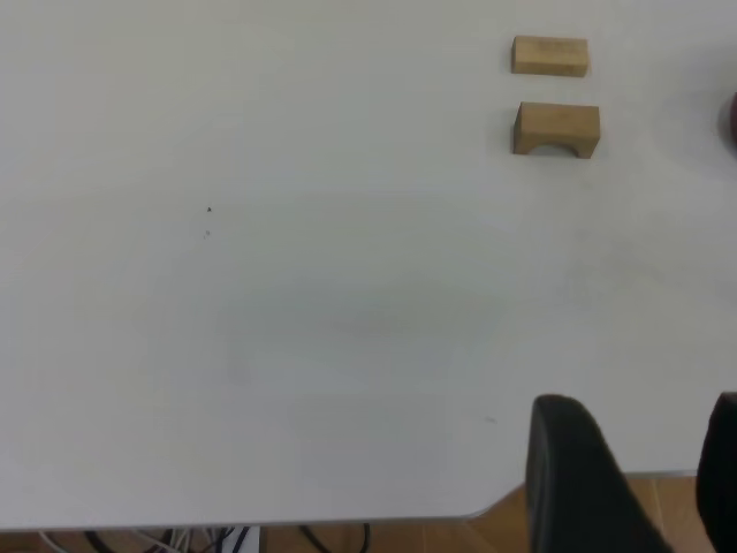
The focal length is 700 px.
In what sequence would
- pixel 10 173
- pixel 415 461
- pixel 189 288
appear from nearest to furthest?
pixel 415 461 < pixel 189 288 < pixel 10 173

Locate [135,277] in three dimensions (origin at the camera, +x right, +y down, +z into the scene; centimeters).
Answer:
(-17.8, -0.6, 52.5)

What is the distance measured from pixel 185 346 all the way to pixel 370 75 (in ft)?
0.914

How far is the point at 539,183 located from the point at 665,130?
4.59 inches

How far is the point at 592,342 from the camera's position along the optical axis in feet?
1.638

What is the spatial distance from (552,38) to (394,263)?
0.244m

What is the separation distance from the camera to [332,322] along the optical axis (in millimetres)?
508

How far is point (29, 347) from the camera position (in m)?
0.502

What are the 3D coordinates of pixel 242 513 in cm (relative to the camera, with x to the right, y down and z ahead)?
(-8.5, 14.6, 45.3)

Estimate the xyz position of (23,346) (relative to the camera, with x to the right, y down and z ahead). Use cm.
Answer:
(-24.9, 4.3, 50.3)

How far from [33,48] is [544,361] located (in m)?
0.507

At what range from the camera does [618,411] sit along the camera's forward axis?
18.82 inches

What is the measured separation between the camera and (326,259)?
0.530 m

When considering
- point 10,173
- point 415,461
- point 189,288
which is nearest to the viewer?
point 415,461

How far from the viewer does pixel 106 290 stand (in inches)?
20.49

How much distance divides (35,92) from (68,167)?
0.087 m

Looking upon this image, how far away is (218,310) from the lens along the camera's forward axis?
51.3cm

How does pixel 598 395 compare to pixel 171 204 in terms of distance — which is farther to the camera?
pixel 171 204

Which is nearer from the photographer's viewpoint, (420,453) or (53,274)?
(420,453)

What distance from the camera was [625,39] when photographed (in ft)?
2.034

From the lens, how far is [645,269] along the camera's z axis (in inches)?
20.63

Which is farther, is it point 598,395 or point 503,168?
point 503,168
